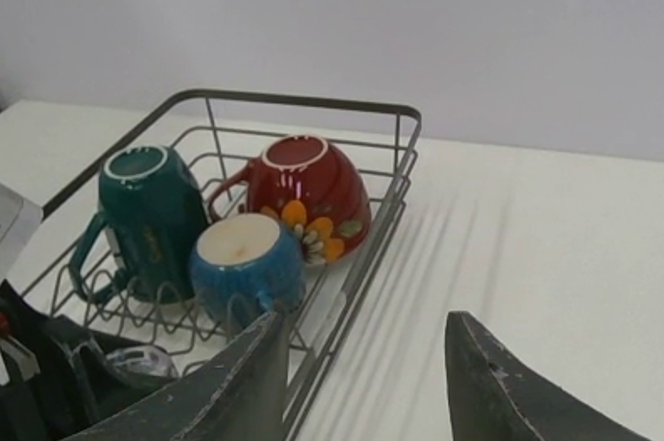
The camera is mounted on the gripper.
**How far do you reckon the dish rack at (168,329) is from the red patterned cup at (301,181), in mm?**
163

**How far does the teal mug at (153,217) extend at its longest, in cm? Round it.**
12

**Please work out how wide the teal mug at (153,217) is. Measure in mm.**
77

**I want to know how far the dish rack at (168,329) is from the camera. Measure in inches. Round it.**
21

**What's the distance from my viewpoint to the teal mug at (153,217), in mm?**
480

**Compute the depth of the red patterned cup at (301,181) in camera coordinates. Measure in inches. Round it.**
21

